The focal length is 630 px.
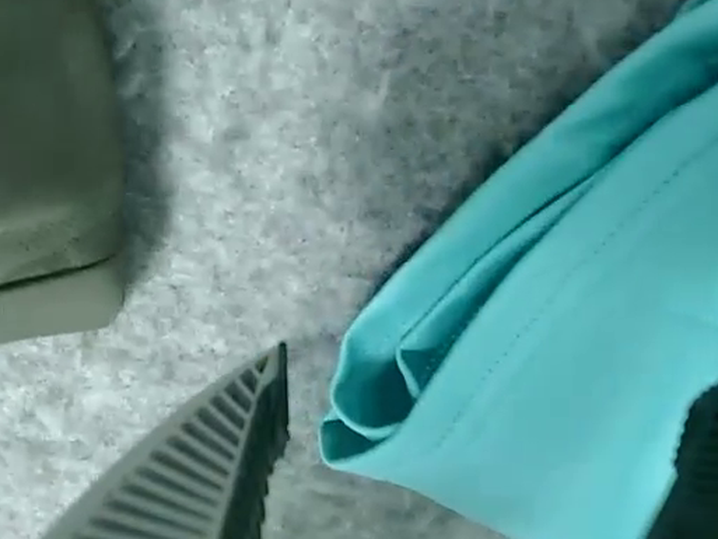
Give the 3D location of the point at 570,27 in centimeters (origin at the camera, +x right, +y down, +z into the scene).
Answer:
(4.1, -4.7, 12.5)

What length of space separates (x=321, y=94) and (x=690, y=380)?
4.75 inches

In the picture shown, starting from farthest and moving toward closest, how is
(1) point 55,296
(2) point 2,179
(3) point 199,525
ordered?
(1) point 55,296 → (2) point 2,179 → (3) point 199,525

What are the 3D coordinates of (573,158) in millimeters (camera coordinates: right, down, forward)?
(45, -23, 134)

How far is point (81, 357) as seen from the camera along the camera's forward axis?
166 mm

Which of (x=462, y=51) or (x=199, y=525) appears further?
(x=462, y=51)

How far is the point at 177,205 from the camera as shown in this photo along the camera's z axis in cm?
14.4

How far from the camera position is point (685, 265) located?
0.489ft

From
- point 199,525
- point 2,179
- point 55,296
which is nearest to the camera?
point 199,525

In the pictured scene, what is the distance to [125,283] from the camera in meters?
0.141

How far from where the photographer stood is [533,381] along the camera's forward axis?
169 millimetres

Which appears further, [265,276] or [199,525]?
[265,276]

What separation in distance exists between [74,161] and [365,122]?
5.8cm

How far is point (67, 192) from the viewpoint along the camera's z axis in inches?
4.57

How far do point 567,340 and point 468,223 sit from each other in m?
0.045

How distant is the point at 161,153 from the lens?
5.40 inches

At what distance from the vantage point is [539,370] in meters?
0.167

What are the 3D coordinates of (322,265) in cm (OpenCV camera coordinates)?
(-0.9, -0.1, 15.3)

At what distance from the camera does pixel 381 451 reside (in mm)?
159

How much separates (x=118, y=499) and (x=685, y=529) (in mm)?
73

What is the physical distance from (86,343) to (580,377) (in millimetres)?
129

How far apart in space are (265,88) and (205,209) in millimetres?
32
